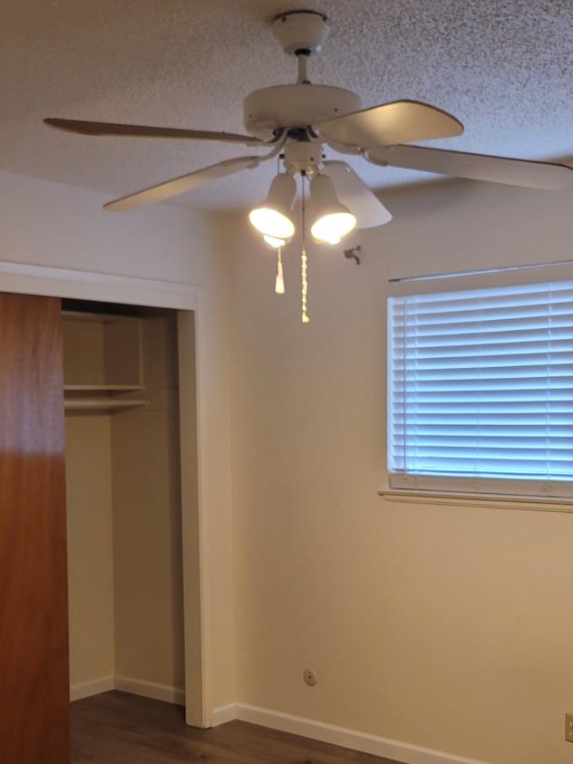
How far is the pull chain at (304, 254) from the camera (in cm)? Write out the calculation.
Edges: (304, 184), (304, 324)
Actual size ≈ 33.1 cm
Apparent size = 324 − 184 = 140 px
Focal length ≈ 980 px
Distance from the camera = focal length × actual size / apparent size = 980 × 33.1 / 140 = 231.7 cm
